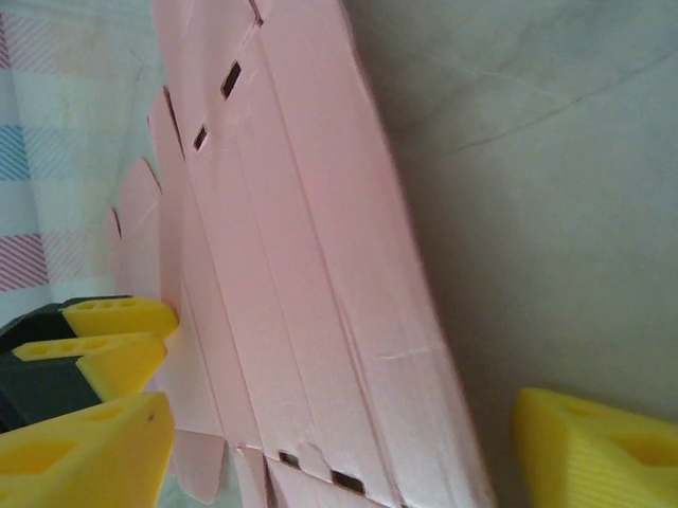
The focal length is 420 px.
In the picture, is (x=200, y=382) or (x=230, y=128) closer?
(x=230, y=128)

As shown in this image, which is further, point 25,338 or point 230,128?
point 25,338

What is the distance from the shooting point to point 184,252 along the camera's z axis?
0.743ft

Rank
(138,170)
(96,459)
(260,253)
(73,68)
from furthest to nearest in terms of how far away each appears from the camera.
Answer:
1. (73,68)
2. (138,170)
3. (260,253)
4. (96,459)

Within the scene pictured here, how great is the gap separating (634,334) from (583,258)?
0.017 m

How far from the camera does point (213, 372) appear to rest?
0.220 metres

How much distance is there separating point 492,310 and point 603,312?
0.024 metres

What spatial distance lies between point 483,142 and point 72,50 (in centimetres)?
38.7

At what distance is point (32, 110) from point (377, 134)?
0.606 m

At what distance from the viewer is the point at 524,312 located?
9.4 cm

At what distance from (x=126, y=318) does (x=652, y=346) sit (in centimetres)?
24.5

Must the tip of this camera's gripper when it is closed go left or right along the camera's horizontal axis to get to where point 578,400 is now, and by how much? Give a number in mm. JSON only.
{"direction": "right", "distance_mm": 47}

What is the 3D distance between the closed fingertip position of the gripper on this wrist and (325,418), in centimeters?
5.4

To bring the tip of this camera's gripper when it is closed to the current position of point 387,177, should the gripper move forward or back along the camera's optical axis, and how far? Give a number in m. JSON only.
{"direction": "forward", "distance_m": 0.018}

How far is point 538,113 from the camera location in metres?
0.086

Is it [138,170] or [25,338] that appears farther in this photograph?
[138,170]

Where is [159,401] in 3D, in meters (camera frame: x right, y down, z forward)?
(-0.038, 0.032, 0.091)

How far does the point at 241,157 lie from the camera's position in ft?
0.538

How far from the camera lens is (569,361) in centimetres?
8.9

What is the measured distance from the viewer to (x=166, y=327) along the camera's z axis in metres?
0.250

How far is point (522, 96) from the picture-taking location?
88mm

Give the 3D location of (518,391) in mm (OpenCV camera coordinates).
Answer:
(43, 32, 97)

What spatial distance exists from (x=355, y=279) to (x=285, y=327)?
0.050 m

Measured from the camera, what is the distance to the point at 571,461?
71 mm

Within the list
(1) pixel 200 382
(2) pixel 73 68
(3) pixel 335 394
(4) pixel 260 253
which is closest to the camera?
(3) pixel 335 394

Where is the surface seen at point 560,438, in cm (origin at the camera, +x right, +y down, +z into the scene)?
(4.1, 3.3, 7.5)

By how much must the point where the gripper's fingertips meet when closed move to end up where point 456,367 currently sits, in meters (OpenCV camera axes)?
(0.031, -0.005, 0.018)
